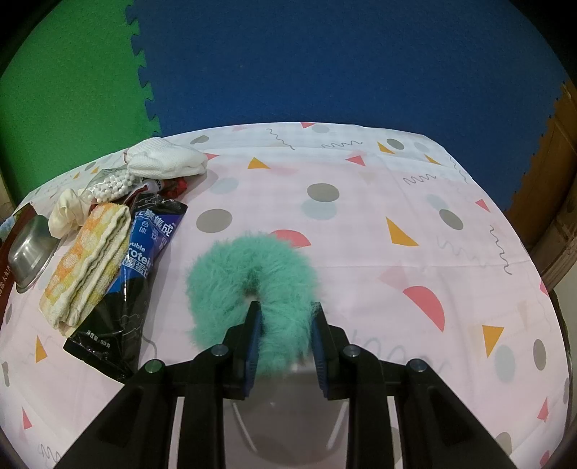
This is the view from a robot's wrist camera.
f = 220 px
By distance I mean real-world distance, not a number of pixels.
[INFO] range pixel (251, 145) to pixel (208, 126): 138 millimetres
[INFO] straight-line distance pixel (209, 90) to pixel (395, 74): 323 millimetres
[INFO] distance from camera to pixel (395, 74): 257 millimetres
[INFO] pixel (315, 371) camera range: 105 millimetres
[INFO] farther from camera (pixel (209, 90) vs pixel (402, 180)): Pixel (209, 90)
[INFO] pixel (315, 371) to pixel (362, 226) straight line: 118 millimetres
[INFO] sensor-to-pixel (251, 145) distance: 278 millimetres
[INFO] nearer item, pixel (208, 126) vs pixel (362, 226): Pixel (362, 226)
